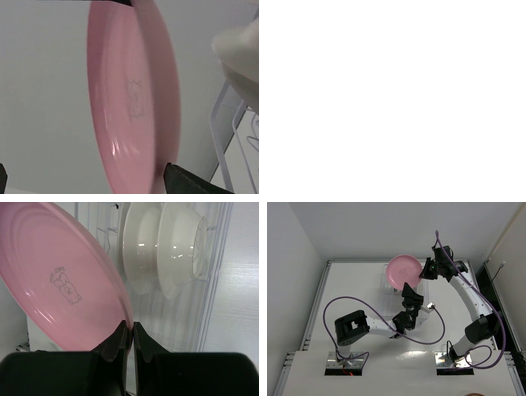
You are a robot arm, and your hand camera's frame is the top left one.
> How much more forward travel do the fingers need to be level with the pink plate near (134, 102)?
9.4cm
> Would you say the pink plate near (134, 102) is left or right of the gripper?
right
